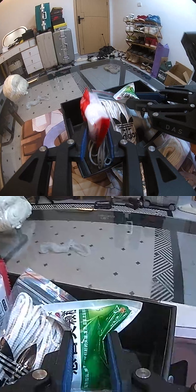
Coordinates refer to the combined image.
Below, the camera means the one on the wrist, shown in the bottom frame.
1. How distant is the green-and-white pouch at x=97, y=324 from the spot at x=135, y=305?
A straight line from the spot at x=135, y=305 to the green-and-white pouch at x=97, y=324 would be 0.032 m long.
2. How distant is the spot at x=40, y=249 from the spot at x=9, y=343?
A straight line from the spot at x=9, y=343 to the spot at x=40, y=249 would be 0.252 m long.
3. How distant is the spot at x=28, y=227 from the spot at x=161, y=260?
A straight line from the spot at x=161, y=260 to the spot at x=28, y=227 would be 0.309 m long.
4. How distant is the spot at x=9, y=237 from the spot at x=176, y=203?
A straight line from the spot at x=176, y=203 to the spot at x=9, y=237 would be 1.627 m long.
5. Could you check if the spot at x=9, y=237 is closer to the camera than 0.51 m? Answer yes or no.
Yes.
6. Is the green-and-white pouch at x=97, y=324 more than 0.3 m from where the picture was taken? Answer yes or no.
No.
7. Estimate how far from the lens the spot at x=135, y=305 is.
The estimated depth of the spot at x=135, y=305 from the camera is 0.134 m.
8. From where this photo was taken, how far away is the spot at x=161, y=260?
From the lens, the spot at x=161, y=260 is about 0.312 m away.
